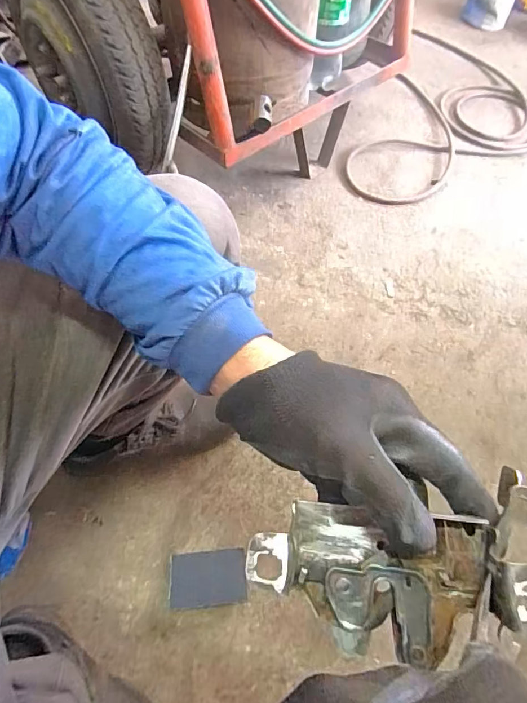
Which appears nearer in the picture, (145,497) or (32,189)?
(32,189)

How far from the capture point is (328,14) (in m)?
0.808

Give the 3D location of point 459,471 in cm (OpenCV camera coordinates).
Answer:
(10.8, 6.3, 25.2)

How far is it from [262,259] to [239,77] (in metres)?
0.377

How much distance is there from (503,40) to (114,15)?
1.569 metres

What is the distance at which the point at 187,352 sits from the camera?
0.893ft

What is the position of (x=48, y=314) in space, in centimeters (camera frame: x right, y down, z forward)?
(-18.8, -3.5, 35.7)

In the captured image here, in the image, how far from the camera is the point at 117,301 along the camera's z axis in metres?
0.290

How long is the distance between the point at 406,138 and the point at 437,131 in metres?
0.104

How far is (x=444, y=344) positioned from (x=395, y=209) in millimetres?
381

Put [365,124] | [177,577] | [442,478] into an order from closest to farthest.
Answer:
[442,478], [177,577], [365,124]

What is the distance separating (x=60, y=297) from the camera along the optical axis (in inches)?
14.11

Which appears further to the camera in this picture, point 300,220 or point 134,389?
point 300,220

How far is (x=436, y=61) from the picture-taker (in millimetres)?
1356

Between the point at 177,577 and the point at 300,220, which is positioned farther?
the point at 300,220

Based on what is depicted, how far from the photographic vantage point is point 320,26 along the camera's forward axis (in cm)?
86.0

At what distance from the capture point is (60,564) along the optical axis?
692mm

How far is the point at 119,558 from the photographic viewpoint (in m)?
0.700

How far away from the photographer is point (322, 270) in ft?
3.107

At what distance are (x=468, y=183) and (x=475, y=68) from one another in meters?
0.628

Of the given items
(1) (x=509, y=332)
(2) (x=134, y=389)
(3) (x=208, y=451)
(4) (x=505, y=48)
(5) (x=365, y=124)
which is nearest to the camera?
(2) (x=134, y=389)

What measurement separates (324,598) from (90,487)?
1.922ft

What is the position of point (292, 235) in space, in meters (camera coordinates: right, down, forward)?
(0.068, -0.286, 0.990)
